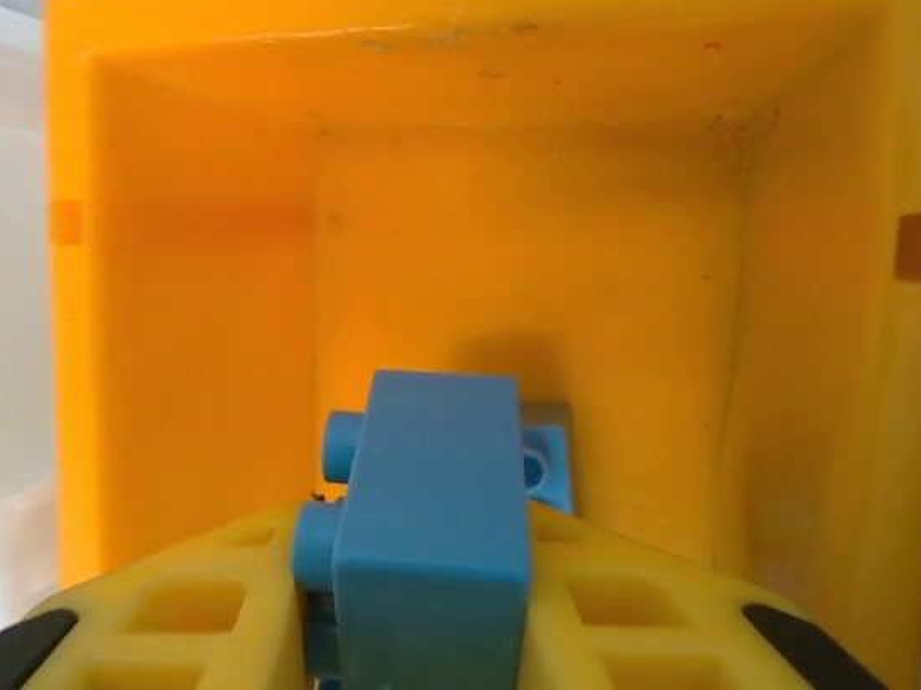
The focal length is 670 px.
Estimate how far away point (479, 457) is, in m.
0.076
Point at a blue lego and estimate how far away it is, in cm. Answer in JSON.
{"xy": [428, 538], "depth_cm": 6.6}
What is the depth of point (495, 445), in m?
0.078
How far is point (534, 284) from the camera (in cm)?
15.3
